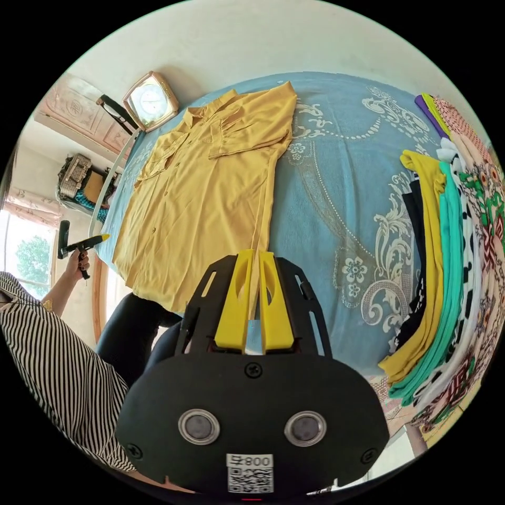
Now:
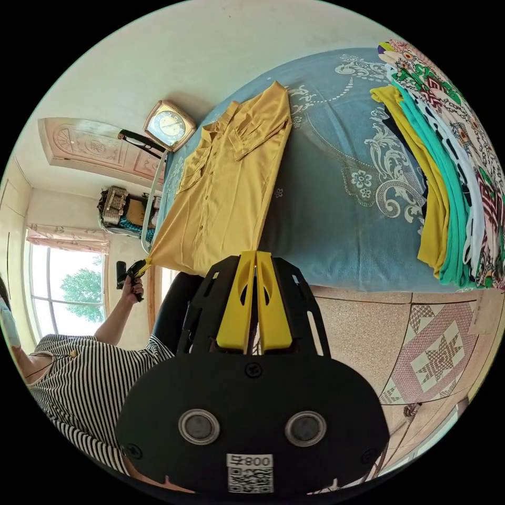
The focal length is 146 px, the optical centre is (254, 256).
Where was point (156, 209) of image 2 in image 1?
[115, 188]
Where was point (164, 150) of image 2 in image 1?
[137, 127]
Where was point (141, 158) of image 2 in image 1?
[113, 130]
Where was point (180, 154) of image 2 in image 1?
[151, 138]
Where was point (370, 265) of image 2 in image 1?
hidden
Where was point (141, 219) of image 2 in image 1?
[97, 196]
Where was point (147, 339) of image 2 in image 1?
[90, 329]
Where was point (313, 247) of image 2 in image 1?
hidden
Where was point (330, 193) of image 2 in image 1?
[313, 277]
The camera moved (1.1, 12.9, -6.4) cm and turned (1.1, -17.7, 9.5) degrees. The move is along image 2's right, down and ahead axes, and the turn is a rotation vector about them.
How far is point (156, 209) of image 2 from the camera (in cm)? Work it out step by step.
Same point in image 1: (115, 188)
Lens distortion: too large to triangulate
Estimated depth ≈ 198.0 cm
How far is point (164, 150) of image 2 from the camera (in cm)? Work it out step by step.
Same point in image 1: (137, 127)
Lens distortion: too large to triangulate
Estimated depth ≈ 92.4 cm
